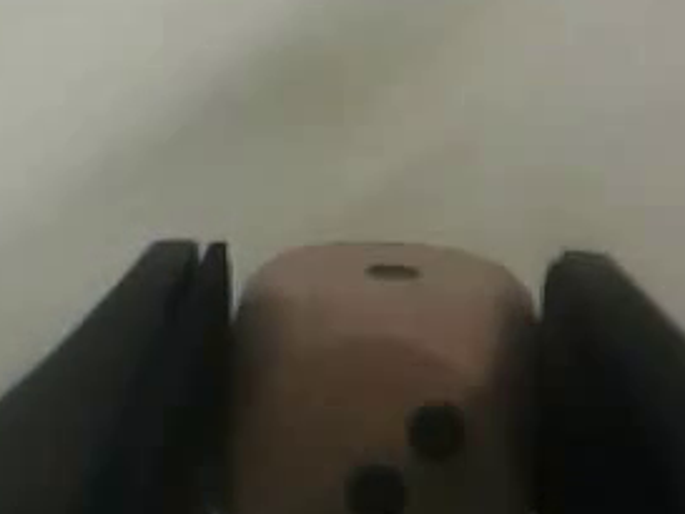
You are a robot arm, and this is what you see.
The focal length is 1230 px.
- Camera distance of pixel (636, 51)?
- ~22.1 cm
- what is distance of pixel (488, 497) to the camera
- ~11.2 cm
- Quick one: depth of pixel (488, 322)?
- ~11.4 cm
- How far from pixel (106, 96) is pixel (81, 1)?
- ~1.8 cm
